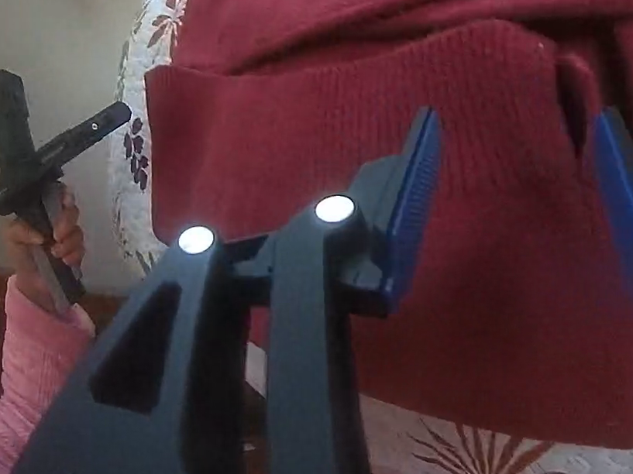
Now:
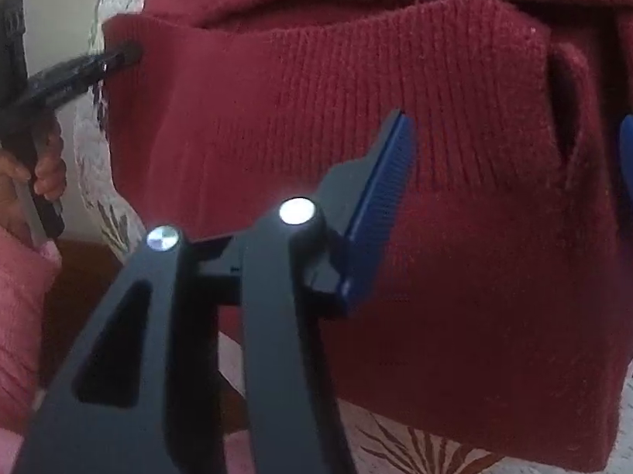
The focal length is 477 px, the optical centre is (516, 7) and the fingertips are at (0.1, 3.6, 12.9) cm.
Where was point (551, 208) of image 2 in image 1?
[571, 202]
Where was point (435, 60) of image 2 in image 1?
[457, 80]
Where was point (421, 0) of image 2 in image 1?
[440, 29]
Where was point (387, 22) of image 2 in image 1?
[412, 52]
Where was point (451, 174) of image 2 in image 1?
[478, 179]
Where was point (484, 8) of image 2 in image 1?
[496, 30]
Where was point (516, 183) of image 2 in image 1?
[537, 181]
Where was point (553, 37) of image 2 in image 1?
[559, 50]
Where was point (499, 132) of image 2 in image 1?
[518, 137]
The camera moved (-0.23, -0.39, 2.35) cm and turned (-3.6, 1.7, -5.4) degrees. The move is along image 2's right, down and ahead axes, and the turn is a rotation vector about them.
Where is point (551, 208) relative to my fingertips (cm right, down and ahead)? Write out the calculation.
In image 1: (571, 202)
Lens distortion: significant, but it mostly cancels in the depth
Corrected for the turn = (571, 202) rotated by (3.6, -1.7, 5.4) degrees = (539, 171)
Shift in y = 171 − 208 = -37 px
Pixels from centre = 171 − 7 = 164 px
Depth = (focal length × move down − pixels from centre × move ahead) ÷ shift = (477 × (-0.39) − 164 × 2.35) ÷ (-37) = (-186.03 − 385.4) ÷ (-37) = -571.43 ÷ (-37) = 15.4 cm
Right of the camera ≈ 1.2 cm
Down from the camera ≈ 7.0 cm
Offset = (right, down, depth) − fingertips = (1.2, 7.0, 15.4) − (0.1, 3.6, 12.9) = (1.1, 3.4, 2.5) cm
If I closed now, would that point be between the fingertips? no
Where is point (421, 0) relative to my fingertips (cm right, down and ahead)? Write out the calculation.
In image 1: (440, 29)
Lens distortion: small
Corrected for the turn = (440, 29) rotated by (3.6, -1.7, 5.4) degrees = (425, -9)
Shift in y = -9 − 0 = -9 px, too small to triangulate
Estimated depth ≈ 19.4 cm
Right of the camera = (x − centre x) × depth ÷ focal length = (421 − 516) × 19.4 ÷ 477 = -3.9 cm
Down from the camera = (y − centre y) × depth ÷ focal length = (0 − 7) × 19.4 ÷ 477 = -0.3 cm
Offset = (right, down, depth) − fingertips = (-3.9, -0.3, 19.4) − (0.1, 3.6, 12.9) = (-4.0, -3.9, 6.5) cm
If I closed now, would that point be between the fingertips? no
